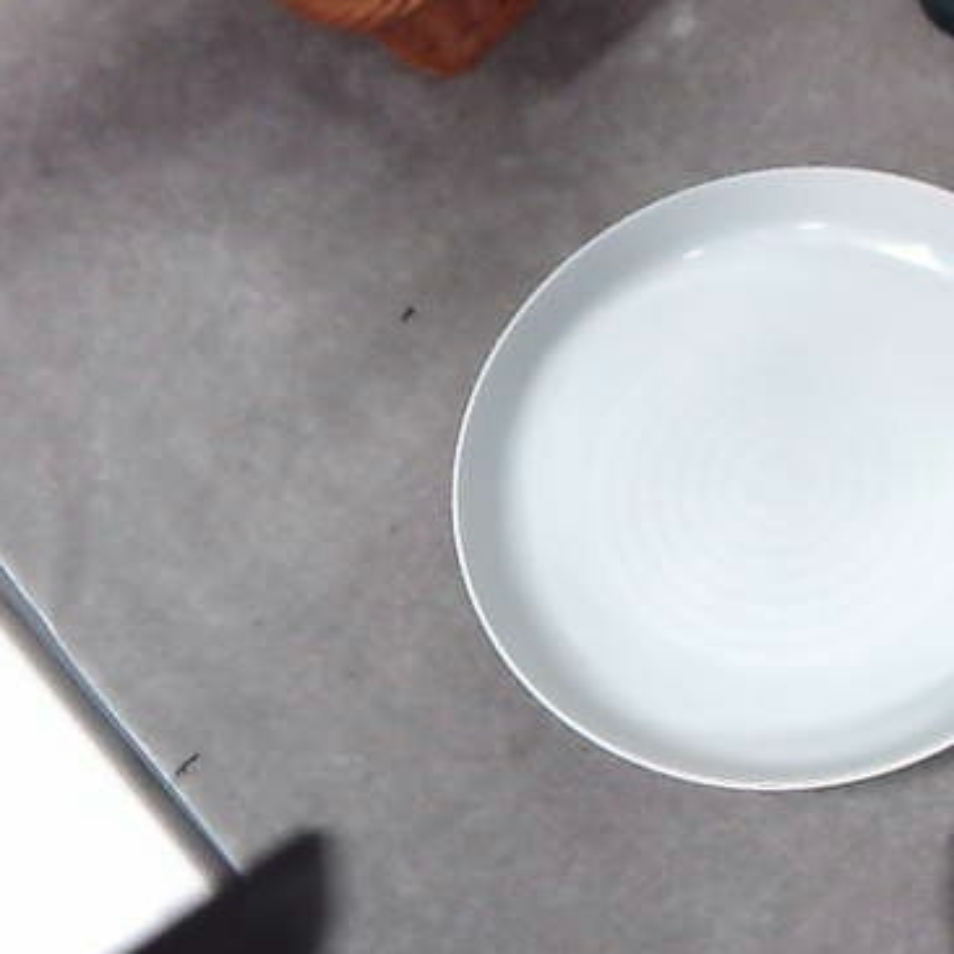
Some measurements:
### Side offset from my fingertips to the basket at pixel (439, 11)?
left 0.065 m

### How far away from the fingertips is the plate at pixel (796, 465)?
~0.225 m

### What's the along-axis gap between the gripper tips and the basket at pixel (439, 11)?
~0.314 m

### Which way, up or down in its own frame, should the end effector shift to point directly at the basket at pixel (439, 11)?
up

